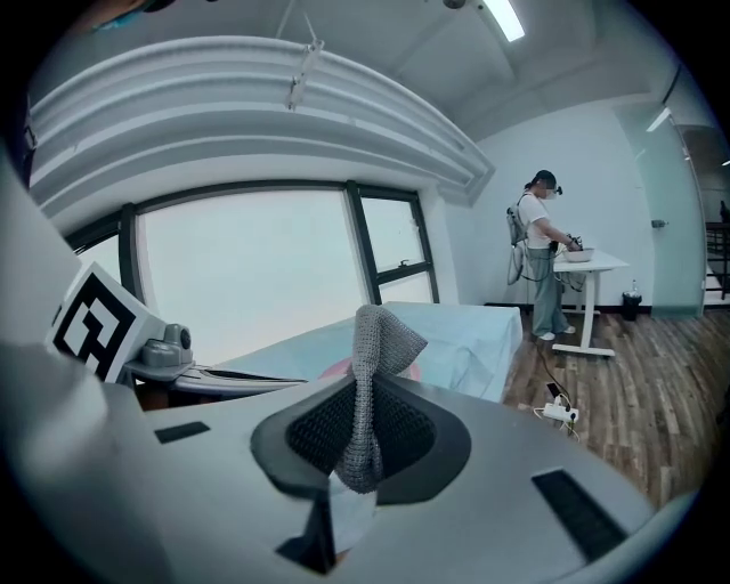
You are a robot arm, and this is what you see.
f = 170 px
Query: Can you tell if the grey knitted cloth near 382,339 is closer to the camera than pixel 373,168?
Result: Yes
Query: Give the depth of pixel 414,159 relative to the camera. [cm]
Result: 145.6 cm
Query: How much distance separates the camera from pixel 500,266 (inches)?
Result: 78.5 in
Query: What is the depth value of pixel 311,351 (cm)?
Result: 64.4 cm
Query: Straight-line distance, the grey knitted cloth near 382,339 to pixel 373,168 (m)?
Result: 1.519 m
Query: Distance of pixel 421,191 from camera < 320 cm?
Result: Yes
